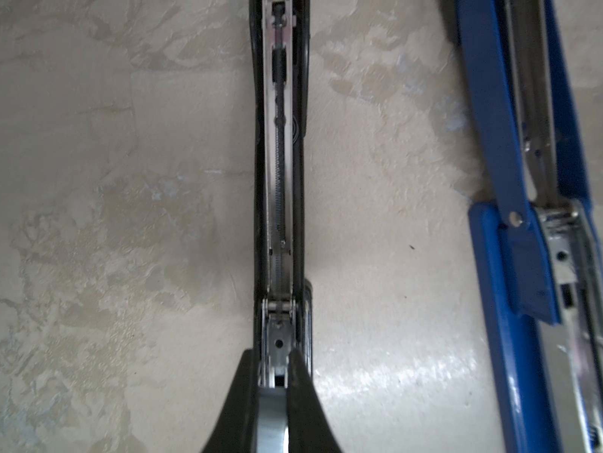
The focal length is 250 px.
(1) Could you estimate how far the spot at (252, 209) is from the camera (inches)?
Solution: 5.6 inches
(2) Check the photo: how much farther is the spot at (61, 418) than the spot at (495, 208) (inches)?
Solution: 0.9 inches
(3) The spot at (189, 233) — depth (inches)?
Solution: 5.7 inches
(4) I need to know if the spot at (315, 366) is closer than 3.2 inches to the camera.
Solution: no
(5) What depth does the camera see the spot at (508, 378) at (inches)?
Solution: 5.5 inches
